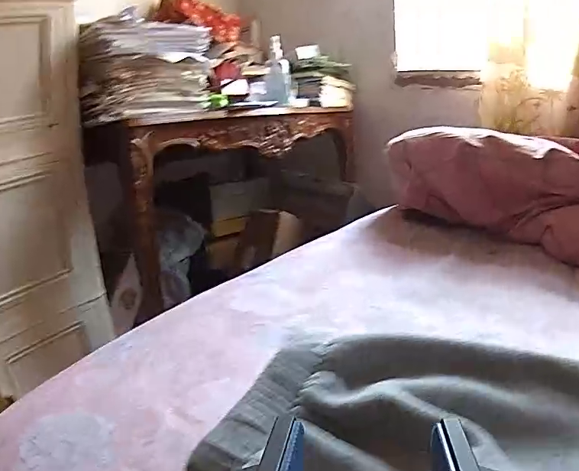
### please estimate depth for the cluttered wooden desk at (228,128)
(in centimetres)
108.7

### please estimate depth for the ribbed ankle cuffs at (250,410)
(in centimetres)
19.8

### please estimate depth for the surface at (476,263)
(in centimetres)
56.6

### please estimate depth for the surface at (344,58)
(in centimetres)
157.0

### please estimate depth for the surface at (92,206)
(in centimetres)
103.0

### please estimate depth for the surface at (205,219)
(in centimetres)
144.8

